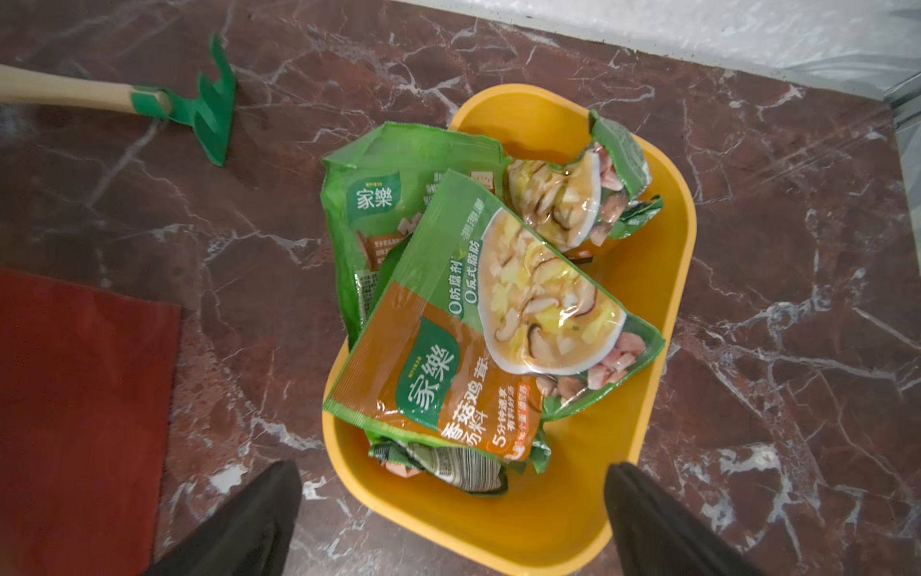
Operator: Would pushing the wooden handle away from the packet seen at 487,317 send it rightward in this image?
Robot: no
Operator: In a horizontally flipped copy of this image, which side of the packet seen at 487,317 would the wooden handle be on, left or right?
Robot: right
Operator: With y measured upward from the image's bottom edge, which of the wooden handle or the packet seen at 487,317 comes first when sorting by y descending?
Robot: the wooden handle
